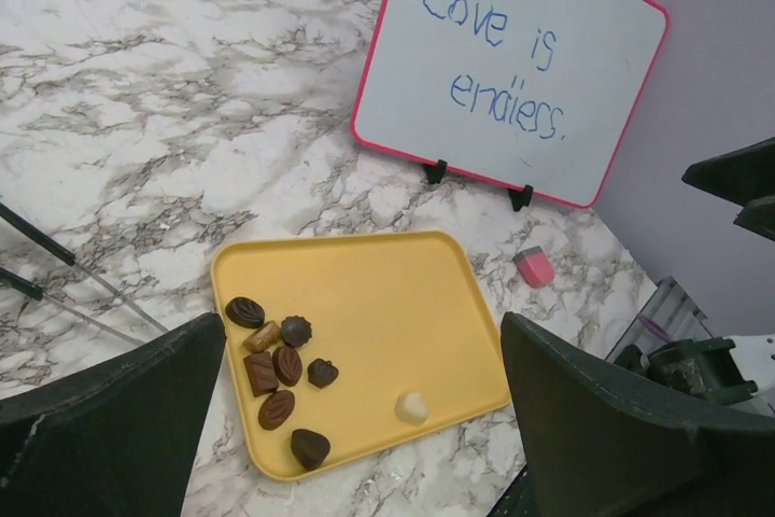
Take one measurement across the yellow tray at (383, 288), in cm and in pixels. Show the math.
Real size ≈ 22.0 cm
Edges: (338, 237), (385, 447)
Apparent size = √((385 − 338)² + (447 − 237)²) = 215 px
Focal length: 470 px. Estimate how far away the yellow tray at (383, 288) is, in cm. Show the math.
Distance = focal length × real size / apparent size = 470 × 22.0 / 215 = 48.1 cm
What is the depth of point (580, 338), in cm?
63.0
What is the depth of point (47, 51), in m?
0.467
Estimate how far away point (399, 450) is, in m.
0.437
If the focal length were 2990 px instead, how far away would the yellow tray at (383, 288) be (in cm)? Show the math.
Distance = focal length × real size / apparent size = 2990 × 22.0 / 215 = 306.0 cm
